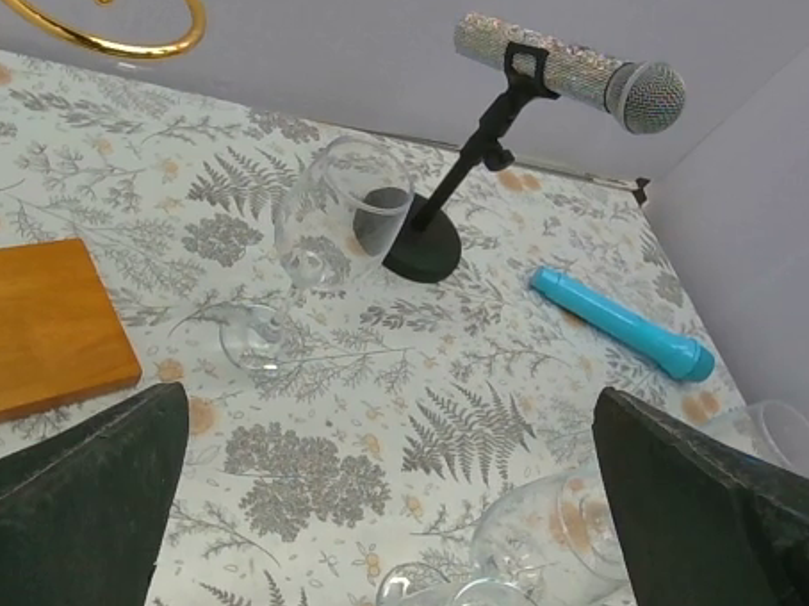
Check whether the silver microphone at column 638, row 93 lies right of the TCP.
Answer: yes
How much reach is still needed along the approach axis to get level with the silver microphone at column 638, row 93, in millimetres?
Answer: 347
